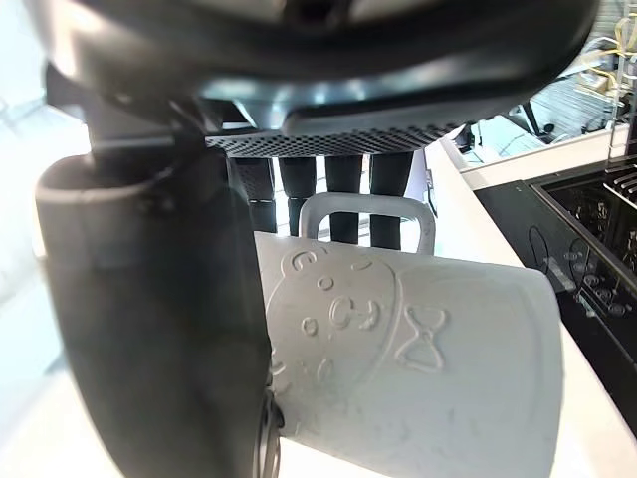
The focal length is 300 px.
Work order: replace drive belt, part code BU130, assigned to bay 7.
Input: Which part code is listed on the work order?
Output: The part code listed is BU130.
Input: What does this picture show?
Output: A close-up view past dark gripper parts shows a pale object with a handle and a raised cartoon design, on a bright surface.
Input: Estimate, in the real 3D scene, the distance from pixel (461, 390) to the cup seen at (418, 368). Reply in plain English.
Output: Estimated: 0.010 meters.
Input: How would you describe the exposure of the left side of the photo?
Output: It is very bright and washed out.
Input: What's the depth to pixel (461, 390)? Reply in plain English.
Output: Depth: 0.067 meters.
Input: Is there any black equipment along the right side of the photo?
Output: Yes, there is.
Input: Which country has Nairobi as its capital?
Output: Kenya
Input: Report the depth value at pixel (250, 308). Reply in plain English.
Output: Roughly 0.062 meters from the viewpoint.
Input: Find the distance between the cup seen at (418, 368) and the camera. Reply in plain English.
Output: 0.071 meters, roughly.
